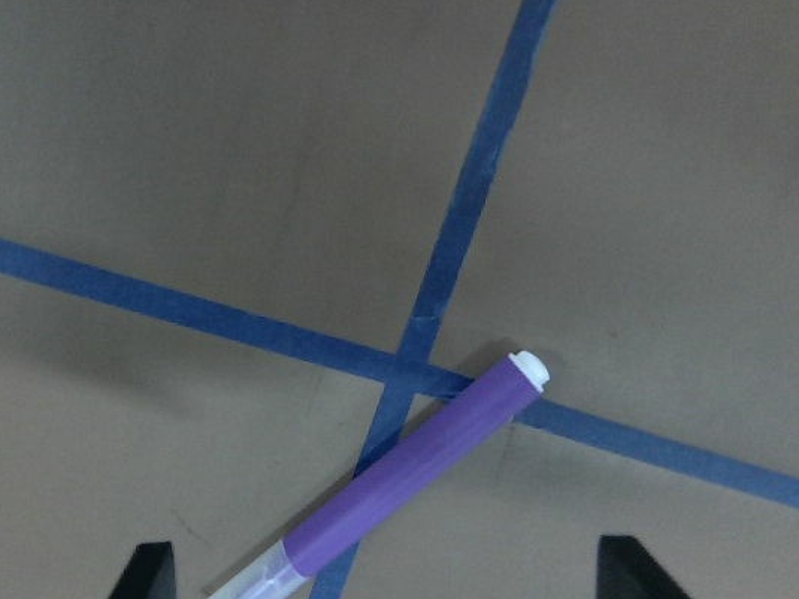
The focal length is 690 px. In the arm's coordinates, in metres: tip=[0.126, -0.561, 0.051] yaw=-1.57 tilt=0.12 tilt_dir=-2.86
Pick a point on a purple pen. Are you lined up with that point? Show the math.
Purple pen: pixel (511, 384)
Where the gripper would land: (362, 450)
Error right in the image ≈ 0.043 m
Error up in the image ≈ 0.025 m
Image right, in the arm's axes = (cos(yaw), sin(yaw)) = (cos(-1.57), sin(-1.57)) = (0.001, -1.000)
Image up, in the arm's axes = (-sin(yaw), cos(yaw)) = (1.000, 0.001)
Move = error right × image right + error up × image up = 0.043 × (0.001, -1.000) + 0.025 × (1.000, 0.001) = (0.025, -0.043) m
Goal = tip + move = (0.126, -0.561) + (0.025, -0.043) = (0.151, -0.604) m
Distance to move = √(0.025² + (-0.043)²) = 0.050 m
Lined up (within 0.02 m)? 0.050 ≥ 0.02, so no
